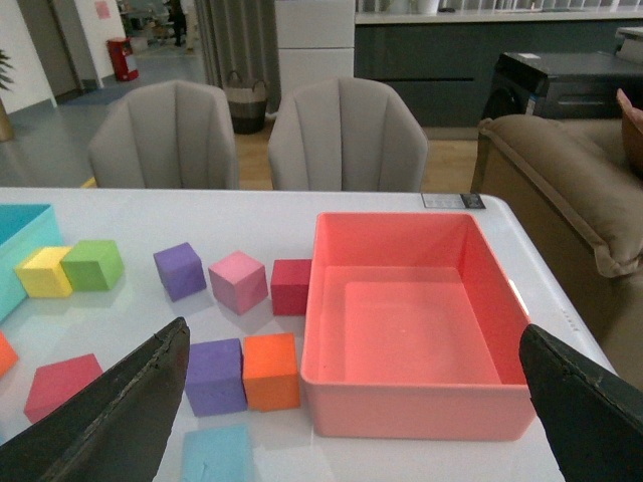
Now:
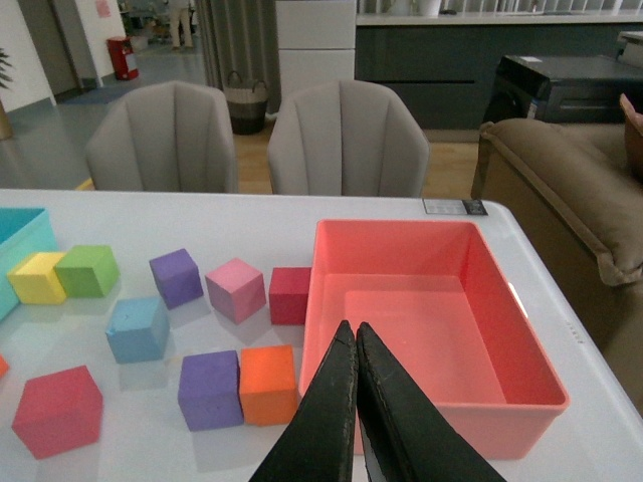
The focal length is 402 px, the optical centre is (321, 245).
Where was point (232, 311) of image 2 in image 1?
[235, 302]
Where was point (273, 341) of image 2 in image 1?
[275, 330]
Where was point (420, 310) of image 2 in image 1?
[419, 300]
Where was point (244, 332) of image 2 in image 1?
[247, 323]
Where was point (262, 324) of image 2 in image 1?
[264, 315]
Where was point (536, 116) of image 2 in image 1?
[534, 113]
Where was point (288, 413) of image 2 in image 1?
[290, 397]
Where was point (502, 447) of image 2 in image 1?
[498, 428]
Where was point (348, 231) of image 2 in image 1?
[347, 224]
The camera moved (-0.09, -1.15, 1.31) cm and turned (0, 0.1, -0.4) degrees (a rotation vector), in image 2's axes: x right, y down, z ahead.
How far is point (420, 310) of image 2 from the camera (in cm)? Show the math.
Match in image 1: (419, 300)
Lens distortion: small
With the camera's turn undone = (419, 300) rotated by (0, -0.1, 0.4) degrees = (418, 301)
Parallax in y = 301 - 310 = -9 px, too small to triangulate
Depth ≈ 59.9 cm
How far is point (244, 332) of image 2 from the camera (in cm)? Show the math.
Match in image 1: (247, 323)
Lens distortion: small
With the camera's turn undone = (247, 323) rotated by (0, -0.1, 0.4) degrees = (246, 323)
Parallax in y = 323 - 332 = -9 px, too small to triangulate
Depth ≈ 57.0 cm
